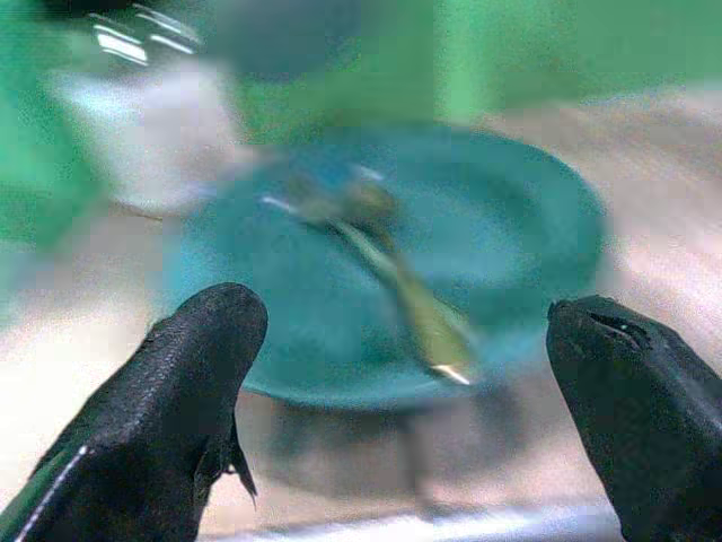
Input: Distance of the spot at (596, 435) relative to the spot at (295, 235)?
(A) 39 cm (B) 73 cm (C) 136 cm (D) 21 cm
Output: (D)
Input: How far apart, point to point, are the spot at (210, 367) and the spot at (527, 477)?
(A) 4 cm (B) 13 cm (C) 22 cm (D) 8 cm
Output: (B)
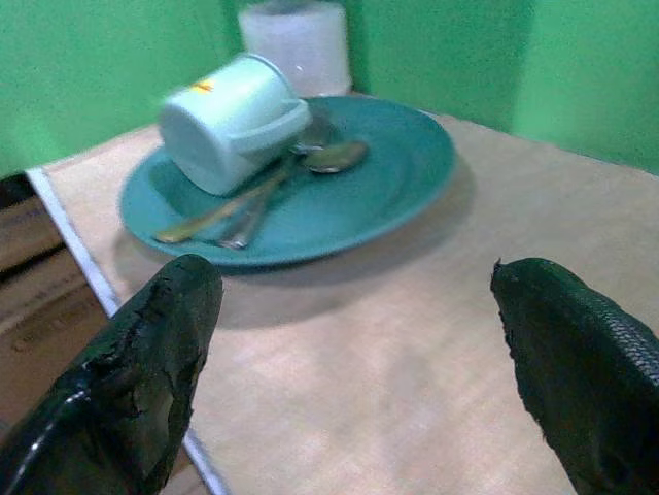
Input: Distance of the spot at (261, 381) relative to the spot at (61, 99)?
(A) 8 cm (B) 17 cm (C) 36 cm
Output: (C)
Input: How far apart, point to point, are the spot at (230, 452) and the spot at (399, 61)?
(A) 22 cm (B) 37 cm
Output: (B)
